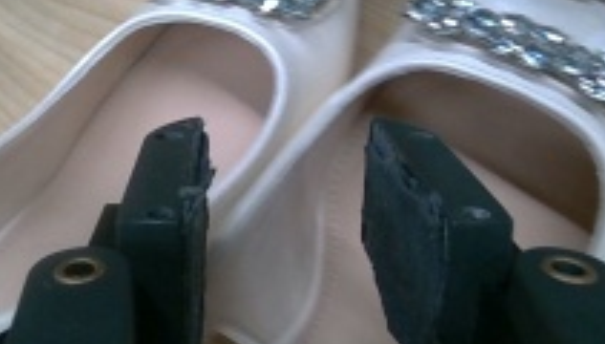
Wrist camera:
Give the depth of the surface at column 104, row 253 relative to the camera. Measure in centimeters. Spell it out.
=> Seven centimetres.
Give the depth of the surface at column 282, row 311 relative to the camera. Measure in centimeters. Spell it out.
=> Sixteen centimetres.
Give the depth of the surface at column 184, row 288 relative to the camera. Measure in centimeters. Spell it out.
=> Seven centimetres.
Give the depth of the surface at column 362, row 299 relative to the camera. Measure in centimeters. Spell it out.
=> Seventeen centimetres.
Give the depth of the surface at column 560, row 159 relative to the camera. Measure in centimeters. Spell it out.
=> Sixteen centimetres.
